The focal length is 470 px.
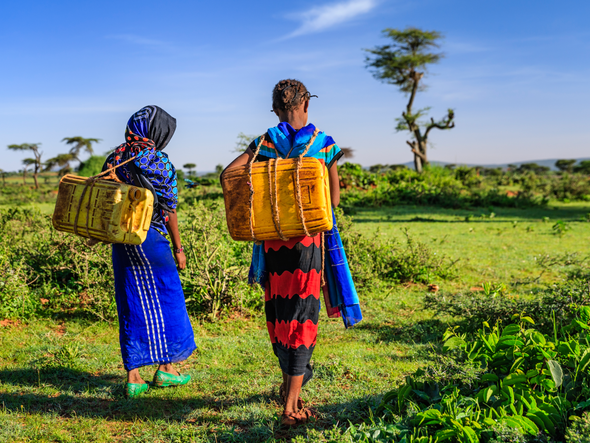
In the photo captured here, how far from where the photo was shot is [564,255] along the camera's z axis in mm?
5927

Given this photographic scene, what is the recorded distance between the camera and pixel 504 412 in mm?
1904

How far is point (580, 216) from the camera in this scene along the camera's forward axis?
11.9 metres

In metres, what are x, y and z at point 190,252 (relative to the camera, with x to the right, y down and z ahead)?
(-1.00, 0.29, 4.45)

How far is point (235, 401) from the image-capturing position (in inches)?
109

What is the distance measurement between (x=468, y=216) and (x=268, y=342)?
28.0ft

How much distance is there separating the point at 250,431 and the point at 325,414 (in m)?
0.44

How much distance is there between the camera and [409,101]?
3034 centimetres

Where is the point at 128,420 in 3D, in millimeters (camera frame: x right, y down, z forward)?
(-926, 1108, 2604)

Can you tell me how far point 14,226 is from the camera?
20.1 feet

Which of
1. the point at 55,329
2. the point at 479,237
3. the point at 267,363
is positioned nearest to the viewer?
the point at 267,363

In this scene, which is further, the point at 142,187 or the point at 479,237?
the point at 479,237

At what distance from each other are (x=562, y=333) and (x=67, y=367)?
10.4ft

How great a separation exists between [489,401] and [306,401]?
1.06 meters

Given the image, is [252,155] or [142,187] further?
[142,187]

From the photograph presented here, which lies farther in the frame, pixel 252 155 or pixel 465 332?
pixel 465 332

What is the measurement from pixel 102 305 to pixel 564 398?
3.64 metres

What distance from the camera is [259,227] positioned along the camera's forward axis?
2.21m

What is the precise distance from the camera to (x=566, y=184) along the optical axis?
16.1 meters

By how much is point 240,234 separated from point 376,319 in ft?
8.28

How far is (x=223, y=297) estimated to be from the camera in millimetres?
4421

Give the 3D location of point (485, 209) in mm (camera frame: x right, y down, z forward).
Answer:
(5581, -341, 13672)

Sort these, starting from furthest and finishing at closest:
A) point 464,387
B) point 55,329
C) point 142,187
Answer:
1. point 55,329
2. point 142,187
3. point 464,387
